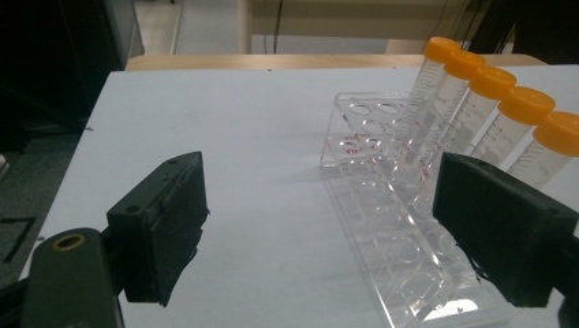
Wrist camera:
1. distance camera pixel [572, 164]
317 mm
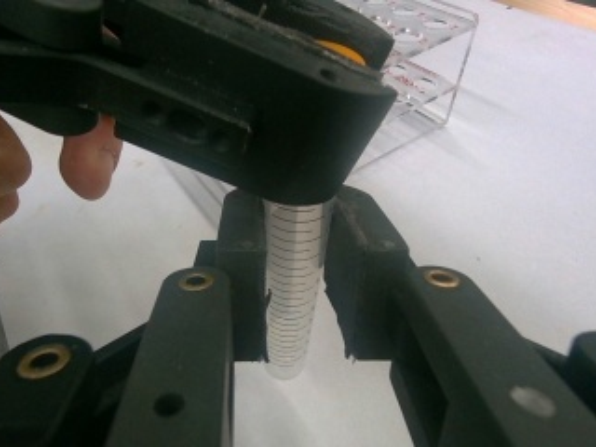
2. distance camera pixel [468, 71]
334 mm
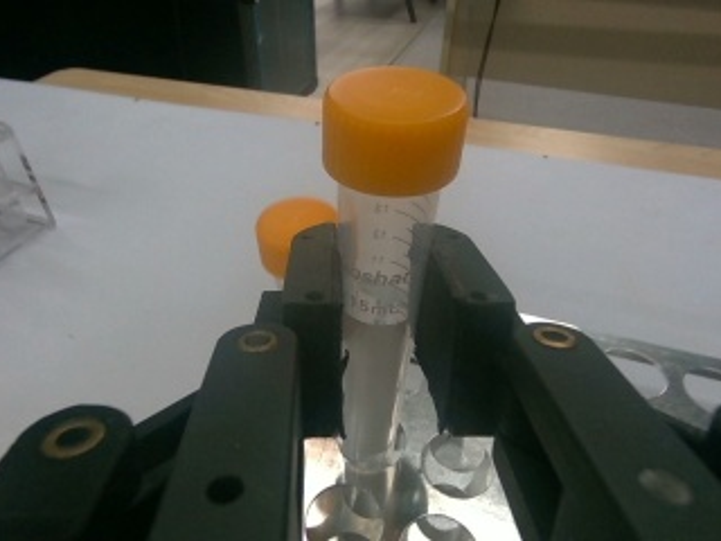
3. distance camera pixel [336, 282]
82 mm
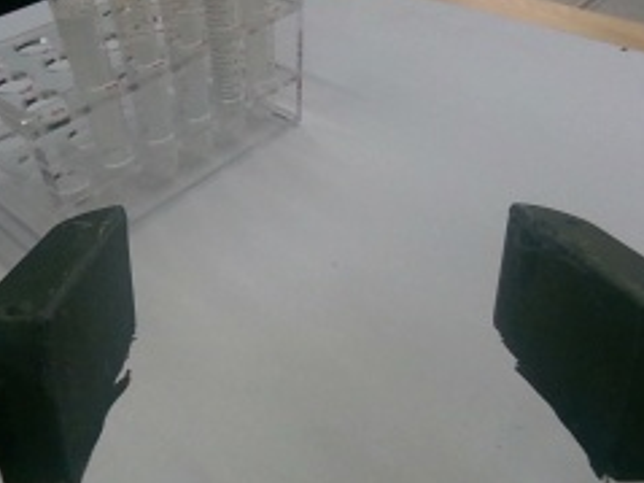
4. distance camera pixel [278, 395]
210 mm
